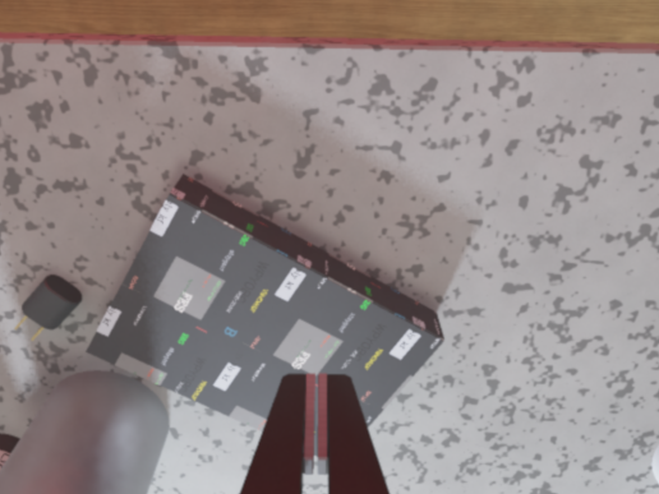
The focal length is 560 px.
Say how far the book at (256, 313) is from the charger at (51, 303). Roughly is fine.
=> 0.13 m
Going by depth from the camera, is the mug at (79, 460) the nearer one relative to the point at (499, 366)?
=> Yes
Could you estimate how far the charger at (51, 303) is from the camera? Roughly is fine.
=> 0.35 m
